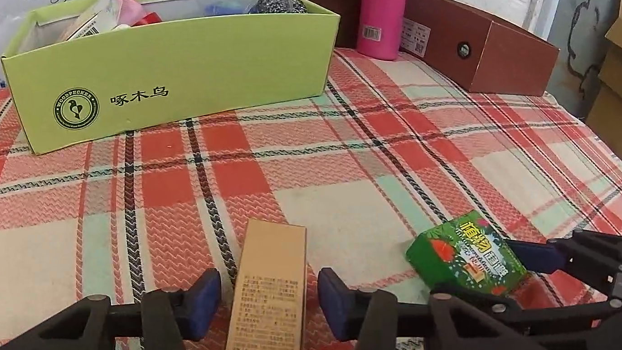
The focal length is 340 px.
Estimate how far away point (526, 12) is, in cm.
54.9
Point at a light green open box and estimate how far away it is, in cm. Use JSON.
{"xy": [184, 68], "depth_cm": 23.9}
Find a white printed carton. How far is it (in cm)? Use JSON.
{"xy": [85, 22], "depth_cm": 20.3}
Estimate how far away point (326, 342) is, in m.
0.148
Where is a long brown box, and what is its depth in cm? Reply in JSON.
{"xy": [487, 46], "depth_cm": 34.2}
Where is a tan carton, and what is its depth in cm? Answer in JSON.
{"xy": [269, 294], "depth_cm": 14.0}
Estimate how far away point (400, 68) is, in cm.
40.4
